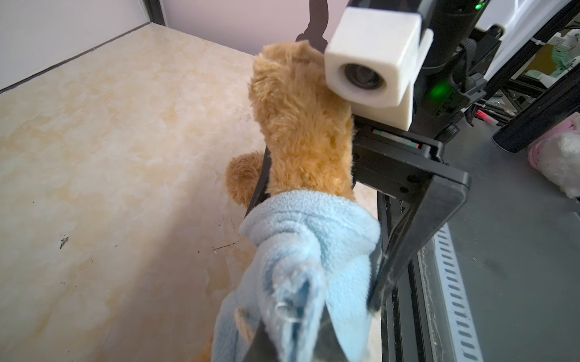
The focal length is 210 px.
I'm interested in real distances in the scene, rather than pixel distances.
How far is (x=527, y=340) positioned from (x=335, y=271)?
1.314 feet

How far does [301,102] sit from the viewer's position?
103 mm

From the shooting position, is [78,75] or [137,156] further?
[78,75]

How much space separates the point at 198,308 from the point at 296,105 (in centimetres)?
25.1

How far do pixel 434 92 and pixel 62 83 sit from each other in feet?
2.100

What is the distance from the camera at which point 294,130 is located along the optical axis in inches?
4.11

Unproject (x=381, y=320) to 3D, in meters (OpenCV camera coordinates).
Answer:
(0.119, 0.170, 0.274)

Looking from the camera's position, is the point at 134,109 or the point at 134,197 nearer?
the point at 134,197

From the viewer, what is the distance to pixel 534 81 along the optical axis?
33.85 inches

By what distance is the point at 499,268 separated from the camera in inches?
13.49

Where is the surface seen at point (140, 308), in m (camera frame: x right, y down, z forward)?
(-0.167, 0.133, 0.237)

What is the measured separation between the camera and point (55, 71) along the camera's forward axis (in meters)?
0.418

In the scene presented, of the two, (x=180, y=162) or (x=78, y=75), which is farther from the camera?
(x=78, y=75)

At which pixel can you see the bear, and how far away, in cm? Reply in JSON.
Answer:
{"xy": [300, 124], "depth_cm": 10.4}

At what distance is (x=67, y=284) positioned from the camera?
238 millimetres

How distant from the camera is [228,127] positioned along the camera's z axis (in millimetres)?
417

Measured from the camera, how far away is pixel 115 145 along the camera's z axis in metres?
0.347

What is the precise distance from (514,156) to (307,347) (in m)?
0.775

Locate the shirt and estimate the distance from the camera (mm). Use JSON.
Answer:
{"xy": [300, 313], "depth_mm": 66}
